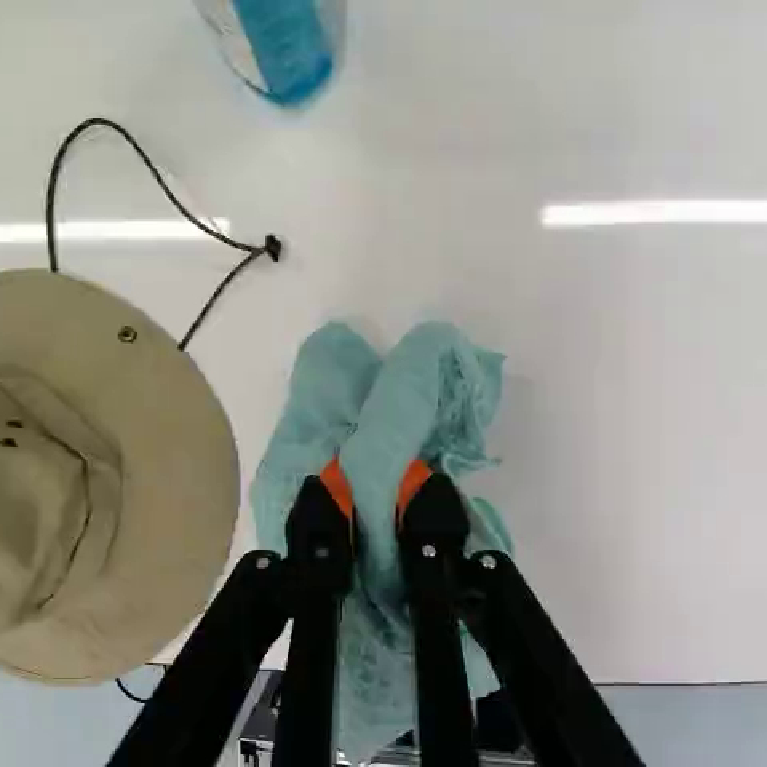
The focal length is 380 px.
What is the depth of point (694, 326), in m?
0.255
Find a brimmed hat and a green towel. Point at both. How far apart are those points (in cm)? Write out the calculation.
Brimmed hat: pixel (176, 462), depth ≈ 27.3 cm
Green towel: pixel (400, 392), depth ≈ 14.8 cm
Gap in the image plane ≈ 15.8 cm
Depth gap = 27.3 - 14.8 = 12.5 cm
Total distance = √(gap in the image plane² + depth gap²) = √(15.8² + 12.5²) = 20.1 cm
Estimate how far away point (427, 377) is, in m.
0.151
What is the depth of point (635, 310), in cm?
25.7
